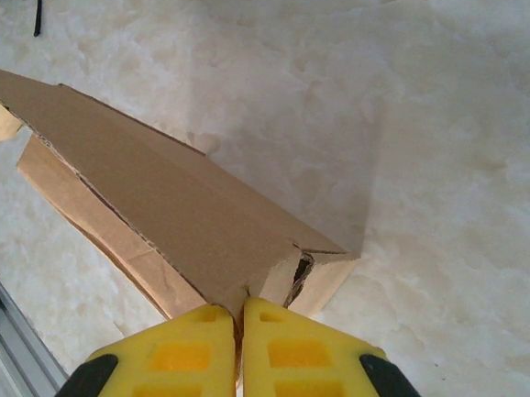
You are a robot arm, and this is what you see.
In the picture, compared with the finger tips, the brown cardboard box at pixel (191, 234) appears higher.
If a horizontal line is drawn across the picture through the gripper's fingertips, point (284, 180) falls above it.
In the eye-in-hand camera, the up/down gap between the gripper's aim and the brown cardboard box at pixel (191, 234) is 1.7 cm up.
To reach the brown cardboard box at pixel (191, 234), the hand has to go left.
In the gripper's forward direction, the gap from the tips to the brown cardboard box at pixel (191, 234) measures 1.3 cm.
